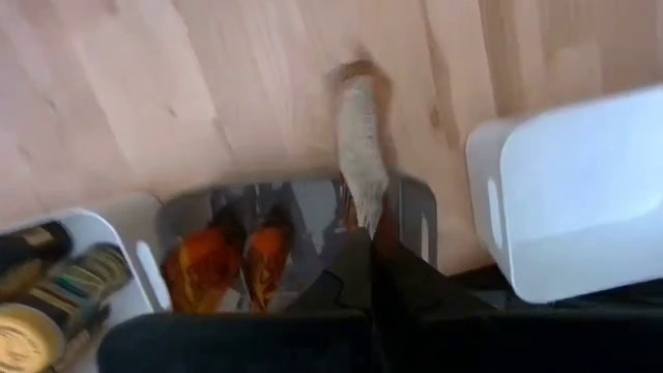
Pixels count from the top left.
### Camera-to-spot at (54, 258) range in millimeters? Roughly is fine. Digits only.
294

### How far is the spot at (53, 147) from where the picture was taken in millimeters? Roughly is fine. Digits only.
294

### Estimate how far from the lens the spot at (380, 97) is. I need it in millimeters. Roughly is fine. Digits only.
292

